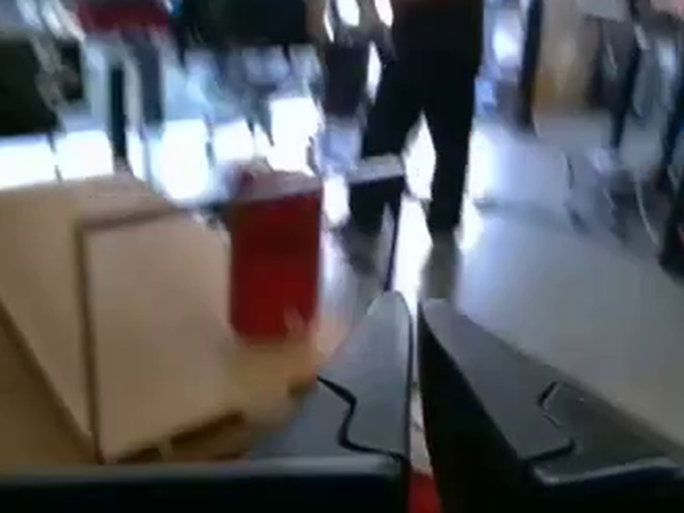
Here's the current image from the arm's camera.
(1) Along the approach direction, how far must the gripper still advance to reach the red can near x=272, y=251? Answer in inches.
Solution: Around 11.8 in to go.
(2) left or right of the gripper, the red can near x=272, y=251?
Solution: The answer is left.
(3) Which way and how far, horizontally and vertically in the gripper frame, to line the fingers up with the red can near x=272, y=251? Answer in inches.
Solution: It's 2.7 in left and 4.8 in down.
